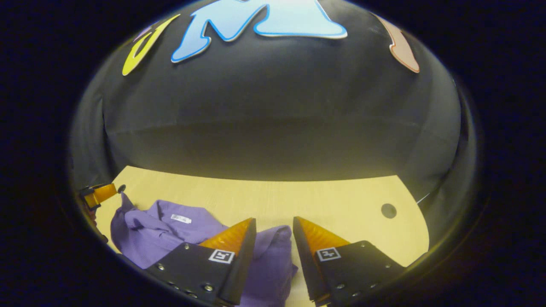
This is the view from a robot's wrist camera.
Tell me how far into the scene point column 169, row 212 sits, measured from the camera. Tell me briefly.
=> It's about 22.9cm away.
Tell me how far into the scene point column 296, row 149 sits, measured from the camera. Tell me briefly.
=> It's about 28.0cm away.
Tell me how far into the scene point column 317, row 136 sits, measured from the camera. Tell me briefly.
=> It's about 25.8cm away.
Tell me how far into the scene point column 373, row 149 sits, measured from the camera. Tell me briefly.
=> It's about 26.8cm away.
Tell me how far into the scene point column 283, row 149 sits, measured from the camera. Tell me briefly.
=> It's about 28.3cm away.
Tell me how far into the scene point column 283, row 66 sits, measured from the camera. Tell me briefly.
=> It's about 17.8cm away.
